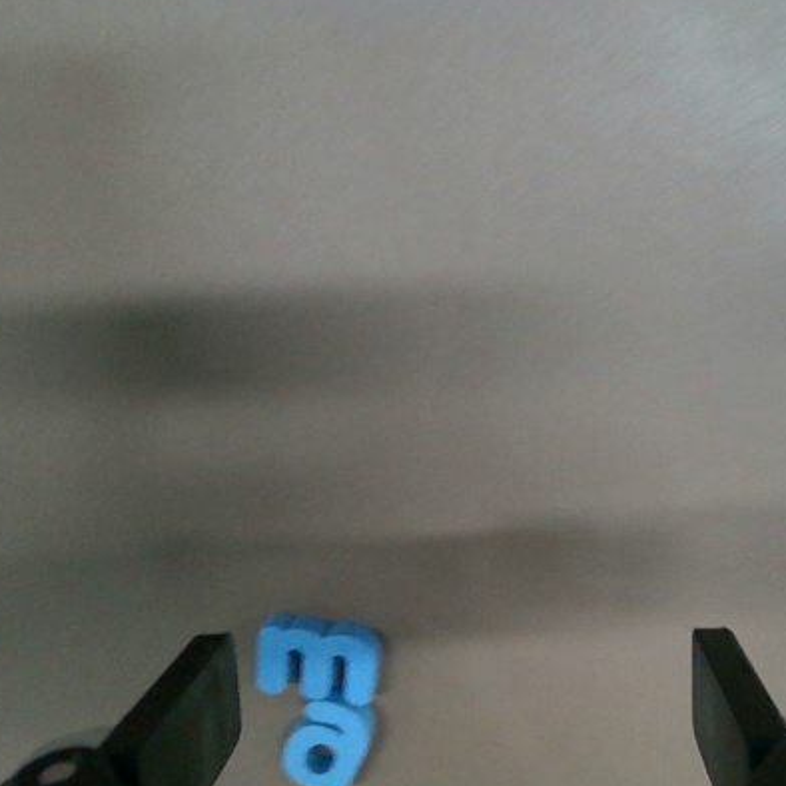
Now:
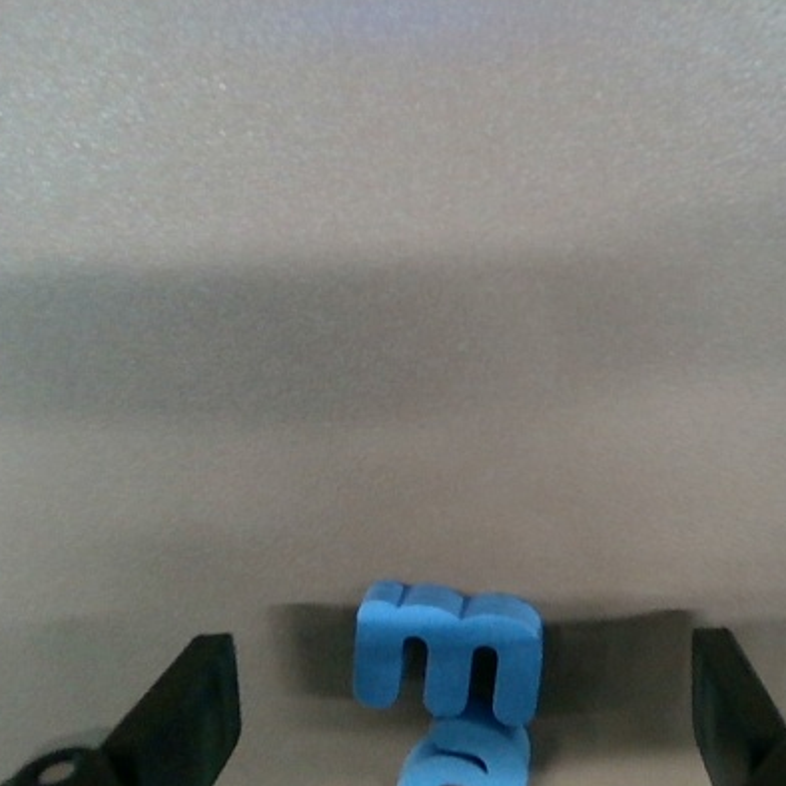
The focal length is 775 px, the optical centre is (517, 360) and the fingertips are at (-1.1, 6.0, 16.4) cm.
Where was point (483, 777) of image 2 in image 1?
[341, 738]
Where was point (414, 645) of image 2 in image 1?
[294, 654]
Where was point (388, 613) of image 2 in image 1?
[277, 634]
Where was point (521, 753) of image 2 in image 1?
[365, 721]
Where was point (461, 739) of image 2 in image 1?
[326, 714]
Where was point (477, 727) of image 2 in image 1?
[336, 706]
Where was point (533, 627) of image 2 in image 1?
[371, 645]
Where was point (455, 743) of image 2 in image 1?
[322, 716]
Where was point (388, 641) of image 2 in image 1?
[277, 652]
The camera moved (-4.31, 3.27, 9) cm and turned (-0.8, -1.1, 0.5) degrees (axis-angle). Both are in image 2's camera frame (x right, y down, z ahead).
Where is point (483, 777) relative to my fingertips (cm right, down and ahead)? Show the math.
Same point in image 1: (341, 738)
Lens distortion: small
Corrected for the turn = (341, 738) rotated by (0.8, 1.1, -0.5) degrees = (361, 725)
Shift in x = 361 - 483 = -122 px
Pixels from centre = 361 - 517 = -156 px
Depth = (focal length * move right - pixels from centre * move ahead) / shift = (775 * (-4.31) - (-156) * 9) / (-122) = (-3340.25 - (-1404)) / (-122) = -1936.25 / (-122) = 15.9 cm
Right of the camera = (x - centre x) * depth / focal length = (483 - 517) * 15.9 / 775 = -0.7 cm
Down from the camera = (y - centre y) * depth / focal length = (777 - 360) * 15.9 / 775 = 8.6 cm
From the fingertips = (right, down, depth) - fingertips = (-0.7, 8.6, 15.9) - (-1.1, 6.0, 16.4) = (0.4, 2.6, -0.5) cm
Between the fingers? no
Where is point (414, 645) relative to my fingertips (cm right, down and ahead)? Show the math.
Same point in image 1: (294, 654)
Lens distortion: small
Corrected for the turn = (294, 654) rotated by (0.8, 1.1, -0.5) degrees = (314, 642)
Shift in x = 314 - 414 = -100 px
Pixels from centre = 314 - 517 = -203 px
Depth = (focal length * move right - pixels from centre * move ahead) / shift = (775 * (-4.31) - (-203) * 9) / (-100) = (-3340.25 - (-1827)) / (-100) = -1513.25 / (-100) = 15.1 cm
Right of the camera = (x - centre x) * depth / focal length = (414 - 517) * 15.1 / 775 = -2.0 cm
Down from the camera = (y - centre y) * depth / focal length = (645 - 360) * 15.1 / 775 = 5.6 cm
From the fingertips = (right, down, depth) - fingertips = (-2.0, 5.6, 15.1) - (-1.1, 6.0, 16.4) = (-0.9, -0.4, -1.3) cm
Between the fingers? yes
